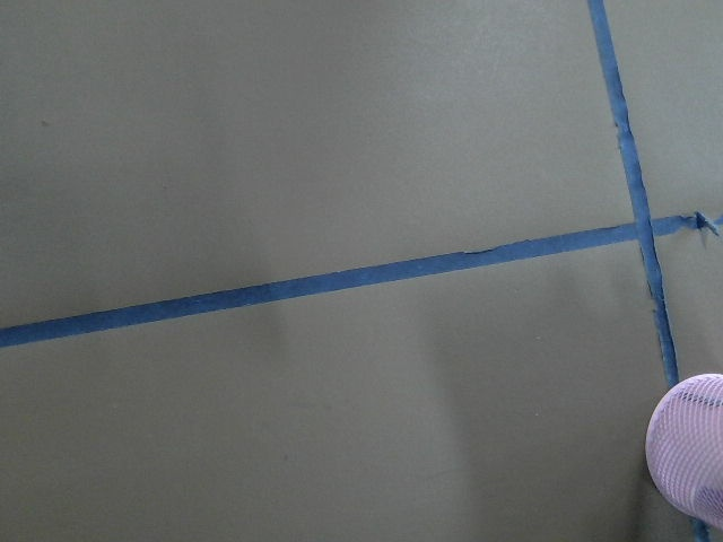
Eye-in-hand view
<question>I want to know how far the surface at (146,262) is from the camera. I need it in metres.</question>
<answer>0.284</answer>
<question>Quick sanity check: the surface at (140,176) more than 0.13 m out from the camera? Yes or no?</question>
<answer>Yes</answer>
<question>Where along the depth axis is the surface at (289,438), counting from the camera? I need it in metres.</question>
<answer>0.285</answer>
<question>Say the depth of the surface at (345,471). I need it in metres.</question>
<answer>0.286</answer>
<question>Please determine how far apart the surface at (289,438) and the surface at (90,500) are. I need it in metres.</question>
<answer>0.108</answer>
